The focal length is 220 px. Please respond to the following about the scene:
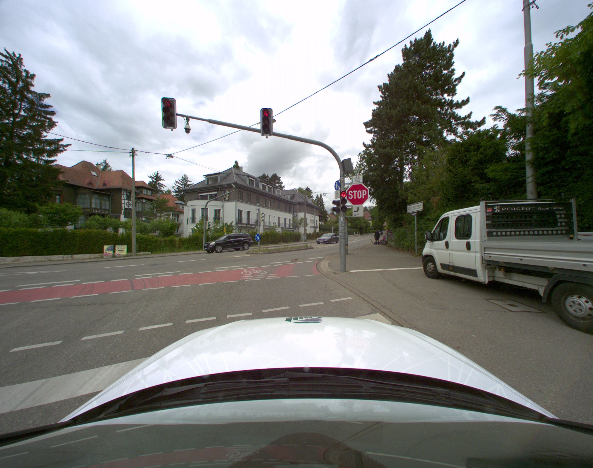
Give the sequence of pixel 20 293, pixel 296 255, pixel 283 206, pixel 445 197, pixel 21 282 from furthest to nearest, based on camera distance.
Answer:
1. pixel 283 206
2. pixel 296 255
3. pixel 445 197
4. pixel 21 282
5. pixel 20 293

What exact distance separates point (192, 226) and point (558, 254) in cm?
3843

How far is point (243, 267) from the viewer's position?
10.1m

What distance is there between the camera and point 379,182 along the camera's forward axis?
60.2 ft

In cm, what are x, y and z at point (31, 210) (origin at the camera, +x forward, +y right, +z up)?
(2709, -3290, 267)

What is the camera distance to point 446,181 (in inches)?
409

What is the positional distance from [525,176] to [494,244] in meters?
4.31

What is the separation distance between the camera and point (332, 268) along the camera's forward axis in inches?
384

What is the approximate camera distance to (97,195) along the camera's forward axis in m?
40.0

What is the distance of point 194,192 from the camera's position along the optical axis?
39.7m

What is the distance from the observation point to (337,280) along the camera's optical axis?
285 inches

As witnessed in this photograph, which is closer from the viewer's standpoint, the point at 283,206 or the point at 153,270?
the point at 153,270

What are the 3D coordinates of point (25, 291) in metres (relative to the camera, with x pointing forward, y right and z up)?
(6.48, -8.02, -1.69)

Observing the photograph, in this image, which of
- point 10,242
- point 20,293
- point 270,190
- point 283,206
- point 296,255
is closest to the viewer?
point 20,293

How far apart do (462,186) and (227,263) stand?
11499mm

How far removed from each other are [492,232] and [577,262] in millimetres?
2044

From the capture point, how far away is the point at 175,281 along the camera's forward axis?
7192 millimetres

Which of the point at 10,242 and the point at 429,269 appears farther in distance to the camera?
the point at 10,242

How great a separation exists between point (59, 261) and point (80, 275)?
46.1 ft

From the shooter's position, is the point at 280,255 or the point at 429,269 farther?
the point at 280,255

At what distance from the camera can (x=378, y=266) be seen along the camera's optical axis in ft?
33.3

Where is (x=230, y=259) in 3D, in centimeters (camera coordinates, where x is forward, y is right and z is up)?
(1319, -416, -161)

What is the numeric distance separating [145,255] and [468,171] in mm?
25201
